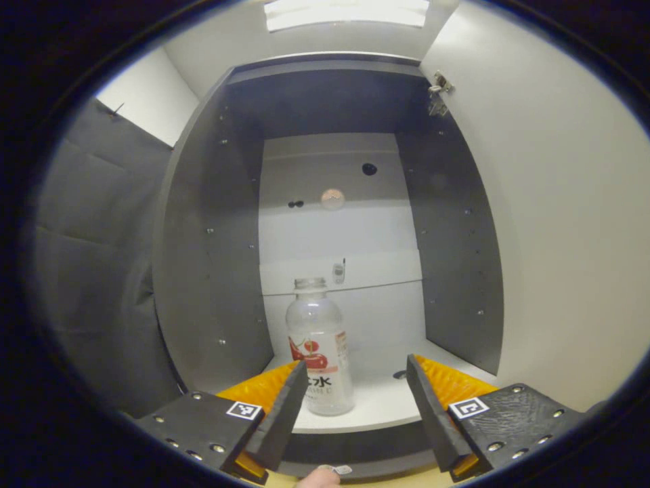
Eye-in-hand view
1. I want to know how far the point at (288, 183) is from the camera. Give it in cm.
51.0cm
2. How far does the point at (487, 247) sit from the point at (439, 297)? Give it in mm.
185mm
